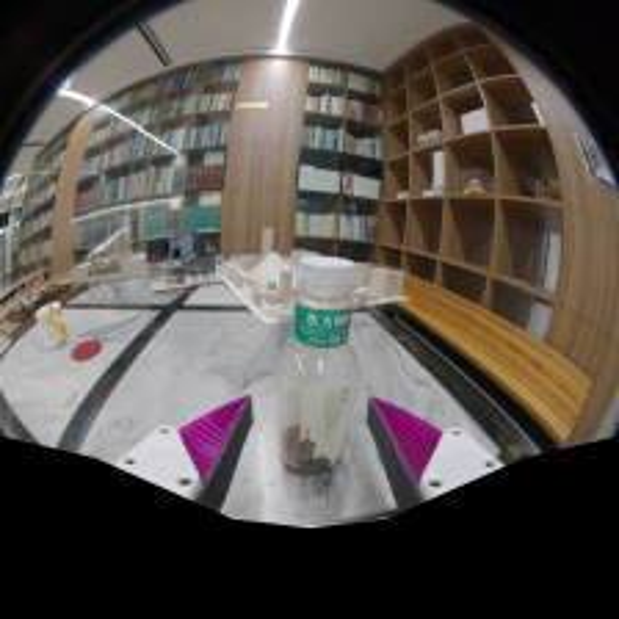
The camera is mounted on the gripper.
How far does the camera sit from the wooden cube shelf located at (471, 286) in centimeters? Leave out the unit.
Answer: 171.0
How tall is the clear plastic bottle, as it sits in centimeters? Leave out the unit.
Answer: 20.5
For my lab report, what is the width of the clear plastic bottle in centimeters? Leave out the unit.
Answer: 5.7
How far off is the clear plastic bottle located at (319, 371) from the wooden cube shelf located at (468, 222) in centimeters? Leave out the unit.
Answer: 200.3
